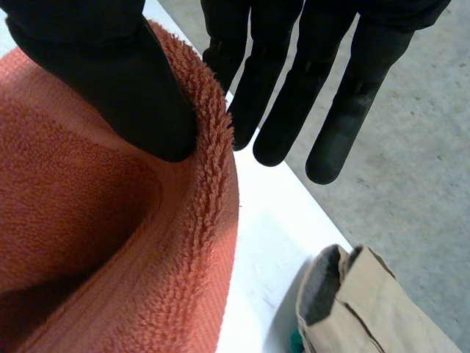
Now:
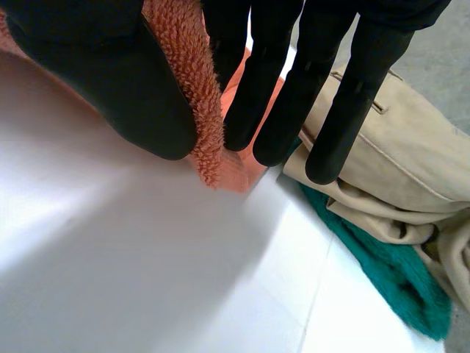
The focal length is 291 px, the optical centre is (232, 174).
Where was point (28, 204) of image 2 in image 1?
out of view
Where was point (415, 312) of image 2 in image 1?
out of view
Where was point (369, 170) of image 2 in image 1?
out of view
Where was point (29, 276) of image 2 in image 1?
out of view
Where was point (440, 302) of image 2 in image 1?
out of view
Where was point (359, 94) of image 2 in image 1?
on the gripper
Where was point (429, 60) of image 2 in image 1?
[412, 216]
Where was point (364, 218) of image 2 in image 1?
out of view
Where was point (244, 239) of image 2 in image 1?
out of view
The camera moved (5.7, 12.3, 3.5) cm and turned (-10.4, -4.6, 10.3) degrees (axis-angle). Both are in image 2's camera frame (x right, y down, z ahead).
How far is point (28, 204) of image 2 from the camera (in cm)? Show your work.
Same point in image 1: out of view, so can't triangulate
Depth by eye ≈ 12.7 cm
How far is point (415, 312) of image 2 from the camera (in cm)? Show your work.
Same point in image 1: out of view, so can't triangulate
Depth by eye ≈ 22.1 cm
